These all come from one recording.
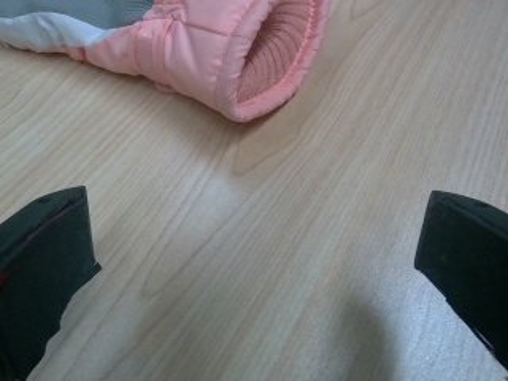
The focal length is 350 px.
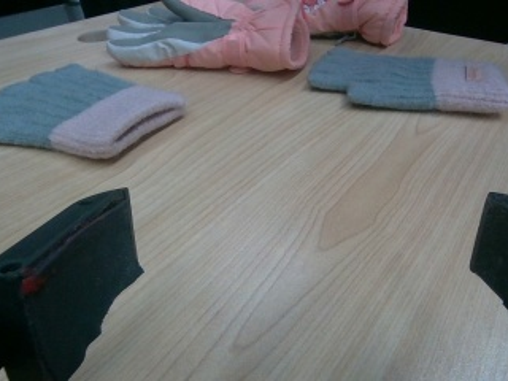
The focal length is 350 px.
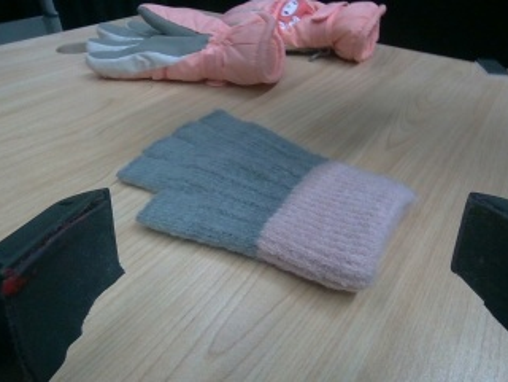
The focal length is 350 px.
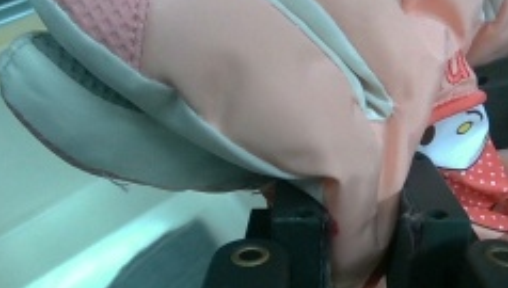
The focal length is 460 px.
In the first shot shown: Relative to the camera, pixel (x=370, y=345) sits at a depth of 107 mm.
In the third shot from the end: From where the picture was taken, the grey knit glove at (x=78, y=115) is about 244 mm away.
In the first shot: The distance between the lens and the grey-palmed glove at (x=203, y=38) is 132 mm.
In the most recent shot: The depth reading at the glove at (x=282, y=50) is 73 mm.
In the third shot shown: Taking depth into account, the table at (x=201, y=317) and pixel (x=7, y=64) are 392 mm apart.
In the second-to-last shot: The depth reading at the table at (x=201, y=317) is 140 mm.
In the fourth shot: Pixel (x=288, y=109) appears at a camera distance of 74 mm.
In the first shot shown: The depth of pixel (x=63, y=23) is 165 mm.
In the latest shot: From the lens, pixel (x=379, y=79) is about 81 mm away.
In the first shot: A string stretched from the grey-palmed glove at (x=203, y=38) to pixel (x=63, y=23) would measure 87 mm.
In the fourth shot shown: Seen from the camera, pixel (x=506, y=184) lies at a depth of 99 mm.
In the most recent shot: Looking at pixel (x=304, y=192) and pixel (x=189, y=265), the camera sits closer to pixel (x=304, y=192).
